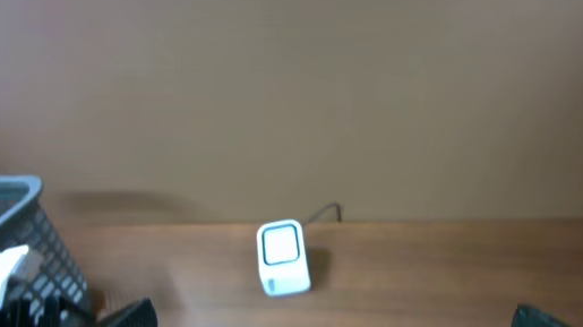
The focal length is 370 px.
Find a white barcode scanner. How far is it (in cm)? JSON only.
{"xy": [280, 237], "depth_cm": 72.2}
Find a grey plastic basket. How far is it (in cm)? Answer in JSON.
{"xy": [13, 224], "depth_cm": 56.7}
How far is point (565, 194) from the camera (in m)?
0.729
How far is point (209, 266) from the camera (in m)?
0.799
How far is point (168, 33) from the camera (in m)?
0.609
